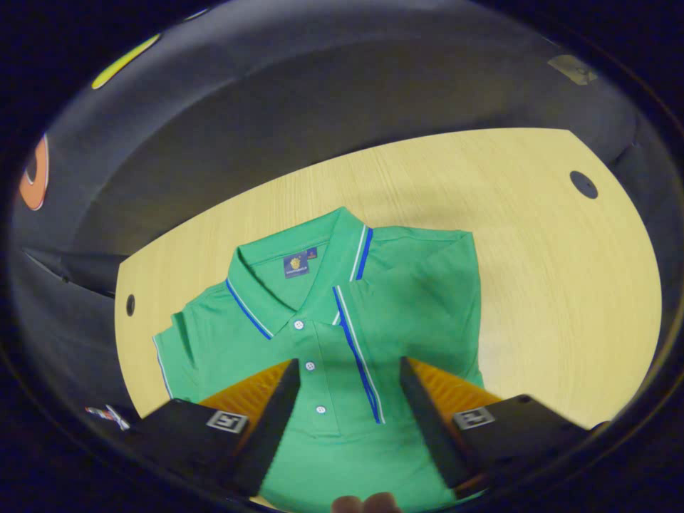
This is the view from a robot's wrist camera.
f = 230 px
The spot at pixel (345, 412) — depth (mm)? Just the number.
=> 160
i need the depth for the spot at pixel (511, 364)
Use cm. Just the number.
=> 13.9
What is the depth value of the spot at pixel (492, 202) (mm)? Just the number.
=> 205
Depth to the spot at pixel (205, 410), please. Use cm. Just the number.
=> 6.3
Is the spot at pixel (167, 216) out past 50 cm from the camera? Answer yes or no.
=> No.
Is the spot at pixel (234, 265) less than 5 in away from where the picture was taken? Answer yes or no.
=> No.
